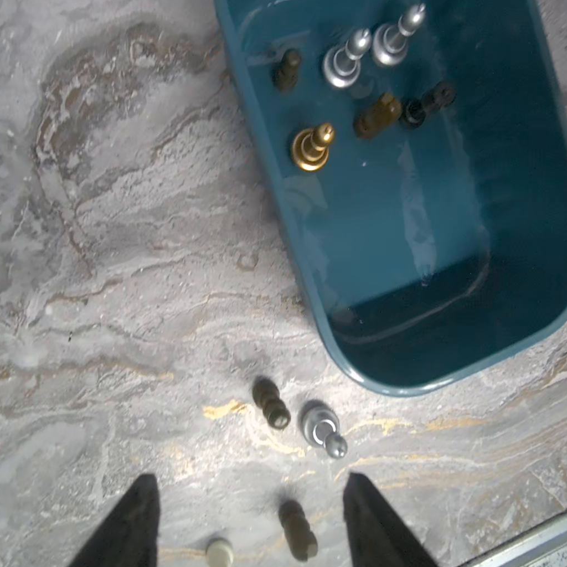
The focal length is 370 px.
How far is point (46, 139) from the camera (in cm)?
21.9
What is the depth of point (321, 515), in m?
0.252
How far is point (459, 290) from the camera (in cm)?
25.7
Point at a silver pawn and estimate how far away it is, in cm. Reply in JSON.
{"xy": [390, 37], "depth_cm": 23.3}
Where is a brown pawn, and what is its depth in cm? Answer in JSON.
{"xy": [301, 537], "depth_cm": 22.1}
